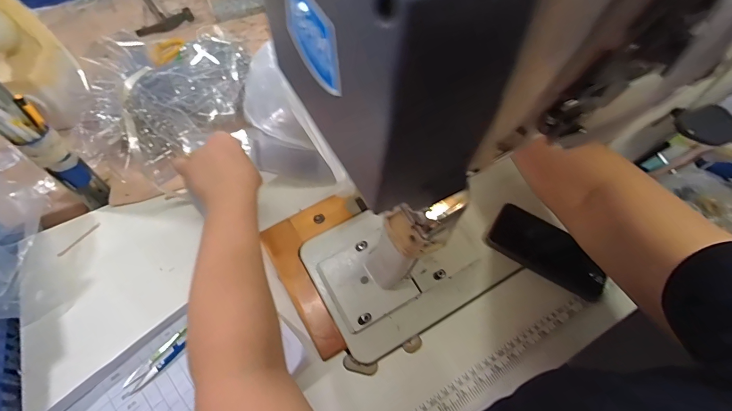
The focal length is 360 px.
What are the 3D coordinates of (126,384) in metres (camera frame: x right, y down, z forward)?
(-0.280, 0.209, 0.419)

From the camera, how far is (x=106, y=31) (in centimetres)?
88.0

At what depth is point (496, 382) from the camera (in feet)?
1.354

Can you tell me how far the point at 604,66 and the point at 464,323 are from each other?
351 mm

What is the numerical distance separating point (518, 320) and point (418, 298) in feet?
0.419

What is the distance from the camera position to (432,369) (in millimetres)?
422

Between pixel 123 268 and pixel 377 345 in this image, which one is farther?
pixel 123 268

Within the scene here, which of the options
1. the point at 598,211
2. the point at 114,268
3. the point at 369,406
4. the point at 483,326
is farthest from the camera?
the point at 114,268

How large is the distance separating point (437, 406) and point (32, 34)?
0.845 metres

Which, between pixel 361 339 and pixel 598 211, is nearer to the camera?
pixel 598 211

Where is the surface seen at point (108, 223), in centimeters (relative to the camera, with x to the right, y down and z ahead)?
(-38.6, 2.7, 53.9)

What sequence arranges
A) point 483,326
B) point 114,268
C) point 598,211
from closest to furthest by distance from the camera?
point 598,211 → point 483,326 → point 114,268

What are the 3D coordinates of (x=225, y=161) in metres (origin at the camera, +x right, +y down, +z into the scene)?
(-0.157, -0.049, 0.401)

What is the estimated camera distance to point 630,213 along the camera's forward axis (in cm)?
33.4

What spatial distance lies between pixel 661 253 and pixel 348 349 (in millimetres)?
328

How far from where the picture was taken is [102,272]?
0.501 m

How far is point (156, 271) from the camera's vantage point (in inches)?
19.71

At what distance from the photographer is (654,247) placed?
12.18 inches

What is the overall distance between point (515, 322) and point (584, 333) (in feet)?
0.276

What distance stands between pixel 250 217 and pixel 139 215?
0.955 feet

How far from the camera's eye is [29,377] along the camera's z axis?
43.3cm

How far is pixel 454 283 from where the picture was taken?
0.473 metres

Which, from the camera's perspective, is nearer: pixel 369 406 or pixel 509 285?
pixel 369 406
